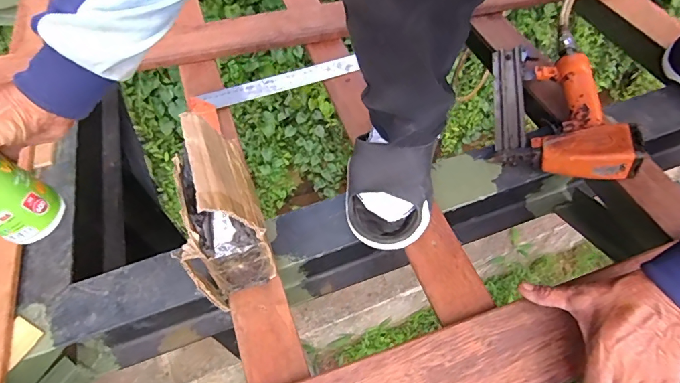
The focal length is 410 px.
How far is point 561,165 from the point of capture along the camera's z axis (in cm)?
52.7

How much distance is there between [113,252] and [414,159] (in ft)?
1.801

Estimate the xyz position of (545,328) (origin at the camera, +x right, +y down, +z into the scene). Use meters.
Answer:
(0.209, 0.139, 0.415)

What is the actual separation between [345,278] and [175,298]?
0.850 feet

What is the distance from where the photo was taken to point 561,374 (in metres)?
0.387

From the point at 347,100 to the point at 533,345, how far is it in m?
0.427

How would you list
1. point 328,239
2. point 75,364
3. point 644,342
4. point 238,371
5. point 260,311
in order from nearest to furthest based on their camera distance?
point 644,342 < point 260,311 < point 328,239 < point 75,364 < point 238,371

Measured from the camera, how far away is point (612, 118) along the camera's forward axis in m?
0.604

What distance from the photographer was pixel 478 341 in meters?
0.413

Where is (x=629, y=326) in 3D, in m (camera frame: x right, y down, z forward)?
(0.245, 0.114, 0.345)

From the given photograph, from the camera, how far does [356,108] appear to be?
643mm

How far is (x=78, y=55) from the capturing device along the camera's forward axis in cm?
32.3

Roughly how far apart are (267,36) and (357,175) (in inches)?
14.35

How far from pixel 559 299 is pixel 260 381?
0.307 meters

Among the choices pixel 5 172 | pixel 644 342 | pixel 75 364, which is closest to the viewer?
pixel 644 342

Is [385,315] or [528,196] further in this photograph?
[385,315]

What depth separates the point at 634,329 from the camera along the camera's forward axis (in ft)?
1.126

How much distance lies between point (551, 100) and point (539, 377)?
41.6cm

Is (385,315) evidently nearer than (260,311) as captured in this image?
No

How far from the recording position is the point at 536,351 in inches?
15.85

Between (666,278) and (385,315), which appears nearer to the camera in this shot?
(666,278)

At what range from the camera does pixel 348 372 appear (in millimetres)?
404

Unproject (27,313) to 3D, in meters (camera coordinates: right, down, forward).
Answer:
(-0.384, 0.149, 0.500)
